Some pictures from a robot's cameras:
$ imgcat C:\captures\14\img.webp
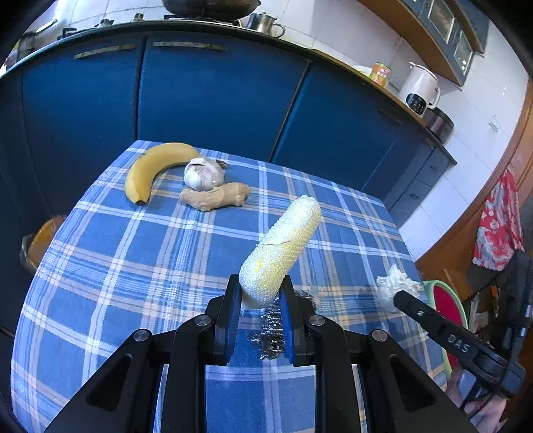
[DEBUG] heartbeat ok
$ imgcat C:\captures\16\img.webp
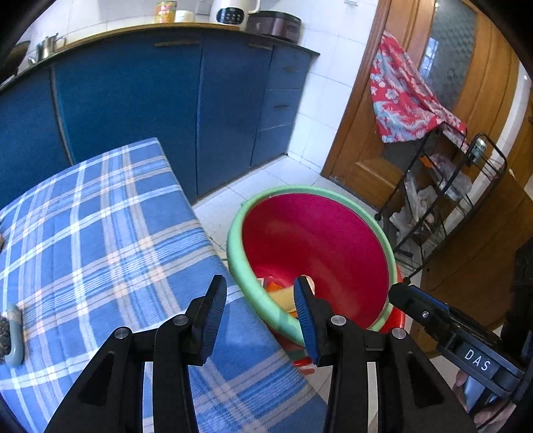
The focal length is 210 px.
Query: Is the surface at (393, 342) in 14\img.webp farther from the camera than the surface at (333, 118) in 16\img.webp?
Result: no
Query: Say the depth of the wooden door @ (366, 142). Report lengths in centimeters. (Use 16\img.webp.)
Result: about 101.1 cm
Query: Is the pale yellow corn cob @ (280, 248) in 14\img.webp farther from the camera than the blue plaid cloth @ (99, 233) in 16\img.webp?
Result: no
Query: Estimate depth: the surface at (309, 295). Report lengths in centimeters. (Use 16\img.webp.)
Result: about 9.7 cm
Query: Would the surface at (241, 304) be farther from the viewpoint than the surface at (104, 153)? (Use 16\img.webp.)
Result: no
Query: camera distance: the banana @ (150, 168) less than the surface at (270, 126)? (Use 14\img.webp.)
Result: yes
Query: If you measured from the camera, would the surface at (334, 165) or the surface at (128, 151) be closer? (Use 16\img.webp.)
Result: the surface at (128, 151)
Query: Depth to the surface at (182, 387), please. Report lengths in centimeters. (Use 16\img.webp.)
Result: about 4.4 cm
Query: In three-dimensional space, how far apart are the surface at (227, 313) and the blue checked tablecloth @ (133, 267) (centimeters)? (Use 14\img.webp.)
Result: about 13.7 cm
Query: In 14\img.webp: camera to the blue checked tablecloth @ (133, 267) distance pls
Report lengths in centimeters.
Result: about 16.8 cm
